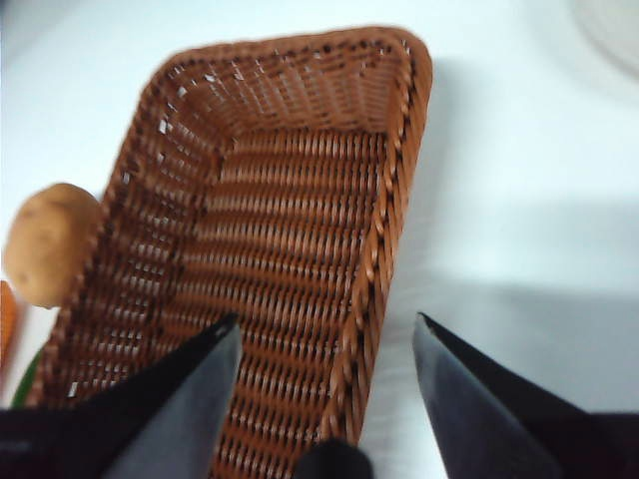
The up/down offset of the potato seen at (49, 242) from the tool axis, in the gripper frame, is 3.5 centimeters down.
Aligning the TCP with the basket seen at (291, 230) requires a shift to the left.
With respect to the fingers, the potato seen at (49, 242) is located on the left.
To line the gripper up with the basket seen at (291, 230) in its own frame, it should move 2.3 centimeters to the left and 2.5 centimeters down.
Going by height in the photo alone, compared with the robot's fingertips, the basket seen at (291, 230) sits higher.
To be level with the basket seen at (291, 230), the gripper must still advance 15.9 centimeters.
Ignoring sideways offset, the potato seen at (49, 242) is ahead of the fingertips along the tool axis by 16.4 centimeters.
